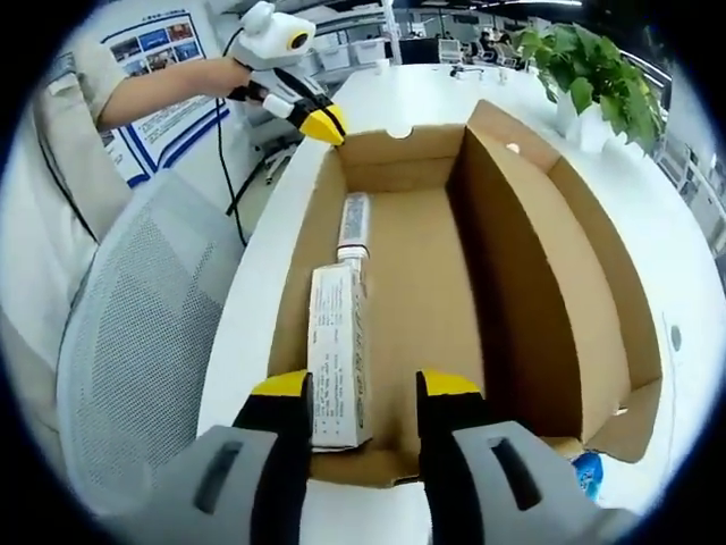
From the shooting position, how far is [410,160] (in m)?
0.252

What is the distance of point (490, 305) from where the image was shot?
0.184 metres

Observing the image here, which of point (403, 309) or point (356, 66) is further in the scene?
point (356, 66)

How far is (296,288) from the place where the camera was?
146 millimetres

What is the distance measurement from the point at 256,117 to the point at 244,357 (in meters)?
2.195

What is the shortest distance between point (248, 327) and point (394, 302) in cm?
15.1

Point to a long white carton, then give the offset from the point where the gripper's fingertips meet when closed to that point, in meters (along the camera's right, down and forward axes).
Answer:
(335, 352), offset (-0.028, -0.008, 0.001)

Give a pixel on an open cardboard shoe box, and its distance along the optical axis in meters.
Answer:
[420,284], 0.213 meters

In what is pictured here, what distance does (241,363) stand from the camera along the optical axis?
0.659 feet

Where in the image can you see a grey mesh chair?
[148,330]

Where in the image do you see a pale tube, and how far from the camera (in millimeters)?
[354,226], 231 millimeters

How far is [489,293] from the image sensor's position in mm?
189

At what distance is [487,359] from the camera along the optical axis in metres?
0.162

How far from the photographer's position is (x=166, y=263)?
0.678 feet

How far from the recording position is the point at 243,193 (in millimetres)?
1843

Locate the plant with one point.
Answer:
(589, 68)

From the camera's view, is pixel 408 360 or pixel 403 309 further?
pixel 403 309

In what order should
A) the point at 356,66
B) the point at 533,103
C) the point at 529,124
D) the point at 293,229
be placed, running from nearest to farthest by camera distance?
the point at 293,229, the point at 529,124, the point at 533,103, the point at 356,66

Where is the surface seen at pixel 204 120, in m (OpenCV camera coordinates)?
(-1.196, -1.107, 1.239)

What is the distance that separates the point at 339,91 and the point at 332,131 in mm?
776

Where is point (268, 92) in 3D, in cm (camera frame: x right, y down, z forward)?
(-9.6, -17.6, 17.8)

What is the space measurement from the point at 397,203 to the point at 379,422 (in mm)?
234
